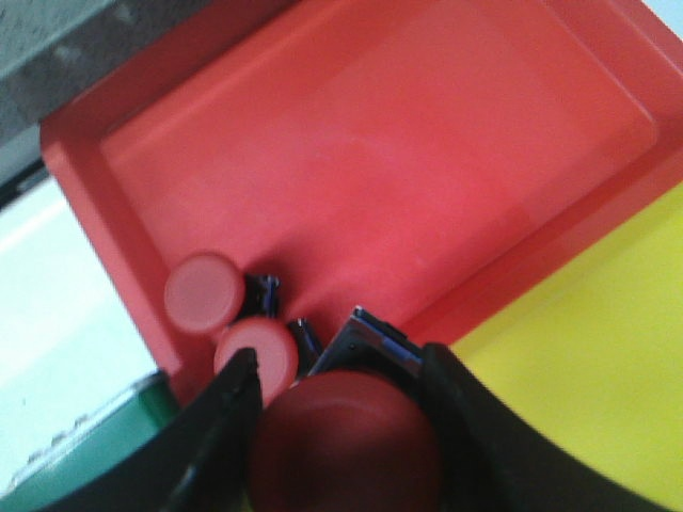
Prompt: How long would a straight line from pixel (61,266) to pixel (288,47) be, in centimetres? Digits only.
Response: 20.4

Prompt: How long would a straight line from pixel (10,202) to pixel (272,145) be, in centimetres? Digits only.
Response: 18.3

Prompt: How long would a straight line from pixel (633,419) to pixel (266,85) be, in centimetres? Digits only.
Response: 28.6

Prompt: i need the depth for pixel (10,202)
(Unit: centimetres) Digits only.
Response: 35.3

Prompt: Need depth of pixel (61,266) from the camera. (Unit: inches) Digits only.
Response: 13.3

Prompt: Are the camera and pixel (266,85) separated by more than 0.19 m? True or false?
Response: true

